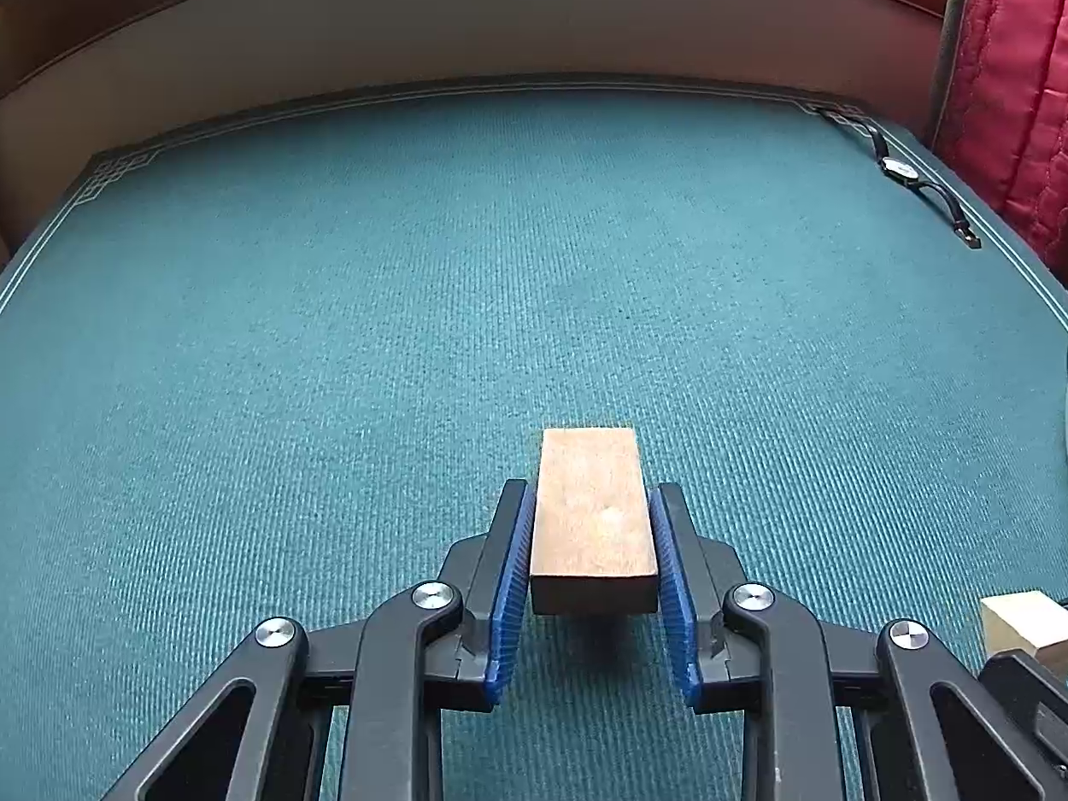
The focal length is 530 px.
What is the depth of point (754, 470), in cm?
16.3
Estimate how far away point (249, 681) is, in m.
0.053
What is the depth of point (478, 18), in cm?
34.4
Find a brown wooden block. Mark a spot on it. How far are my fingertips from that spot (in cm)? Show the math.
Where the fingertips would meet: pixel (588, 496), depth: about 13.1 cm
Brown wooden block: pixel (595, 520), depth: about 11.2 cm
Forward = object depth - fingertip depth = 11.2 - 13.1 = -1.9 cm
Right of the fingertips: about 0.2 cm
Down from the fingertips: about 0.1 cm
Total distance = sqrt(forward^2 + right^2 + down^2) = sqrt((-1.9)^2 + 0.2^2 + 0.1^2) = 1.9 cm
